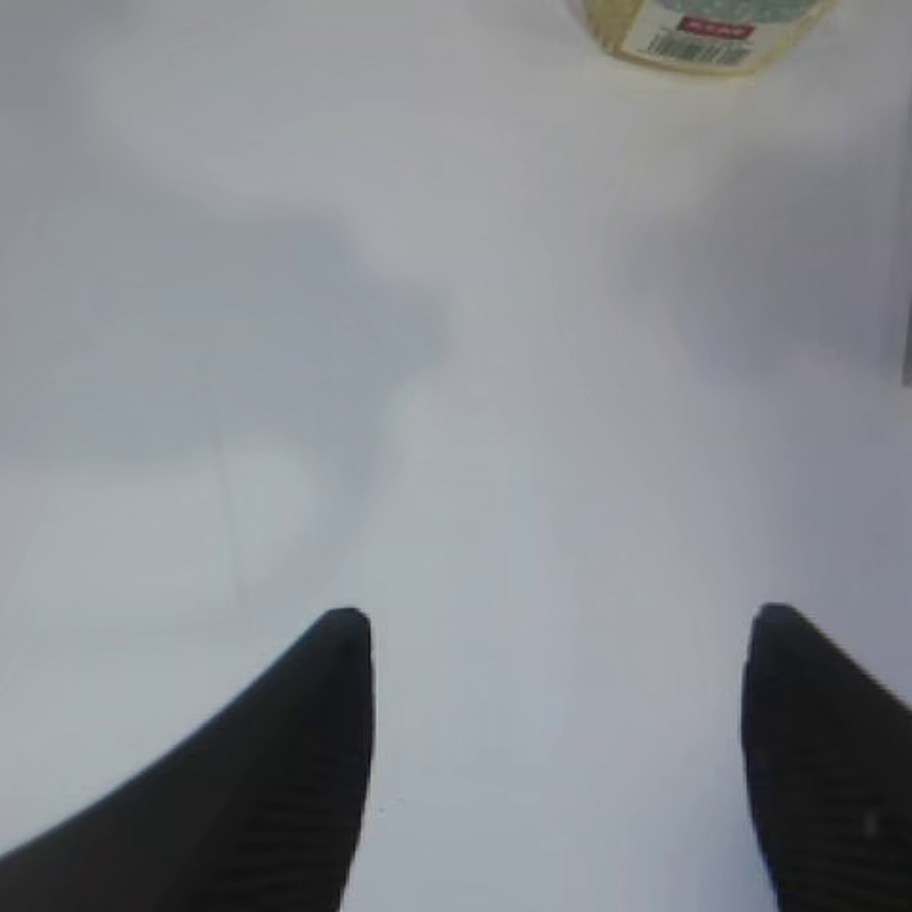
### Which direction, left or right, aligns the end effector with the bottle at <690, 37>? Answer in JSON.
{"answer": "right"}

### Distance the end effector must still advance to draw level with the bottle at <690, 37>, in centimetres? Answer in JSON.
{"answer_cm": 15.1}

